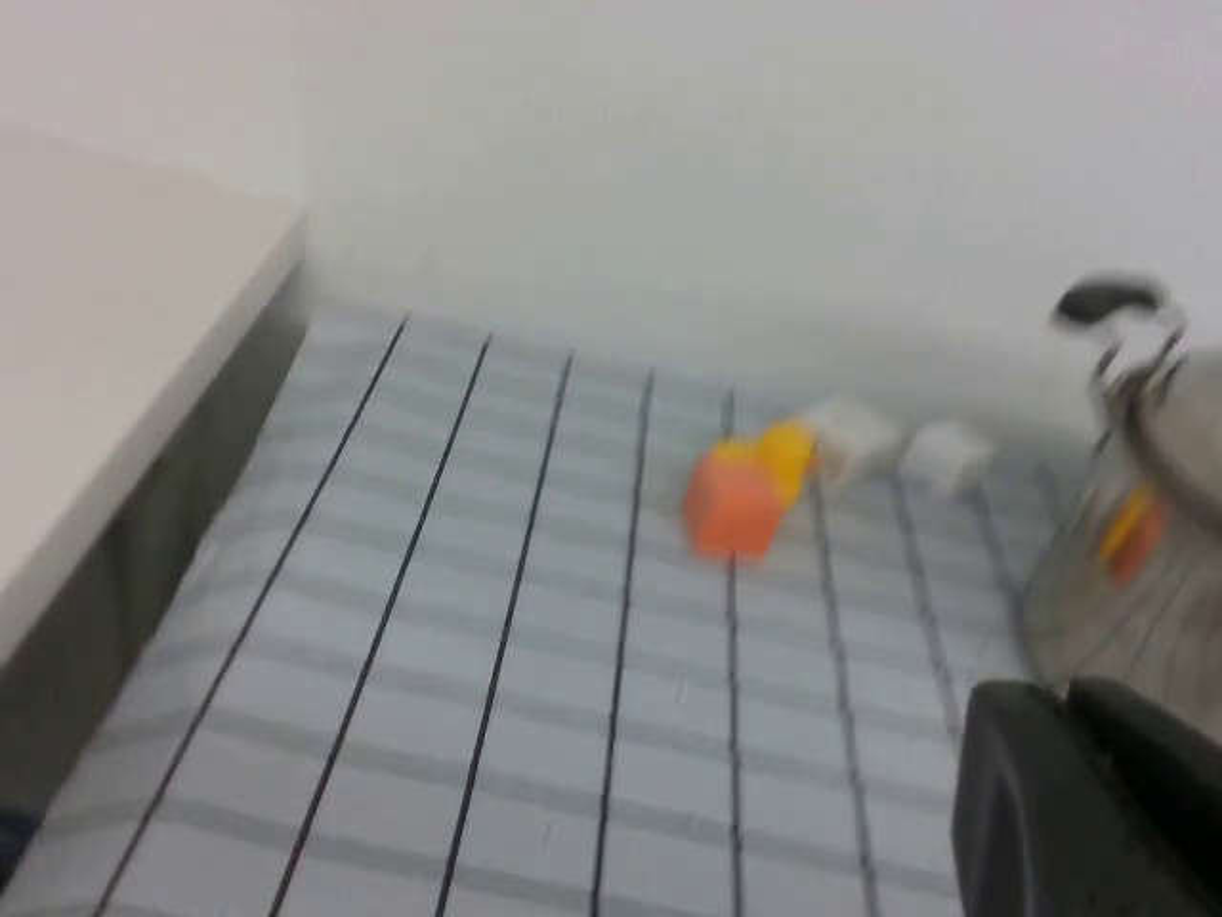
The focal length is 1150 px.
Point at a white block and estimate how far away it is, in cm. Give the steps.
Position in the image: (948, 453)
Endpoints: (914, 435), (980, 477)
Size in pixels = √((980 − 914)² + (477 − 435)²) = 78 px
Real size ≈ 4.3 cm
Depth = focal length × real size ÷ size in pixels = 1150 × 4.3 ÷ 78 = 63.4 cm
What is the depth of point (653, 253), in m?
0.677
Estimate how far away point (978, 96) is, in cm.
61.6
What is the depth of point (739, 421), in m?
0.676
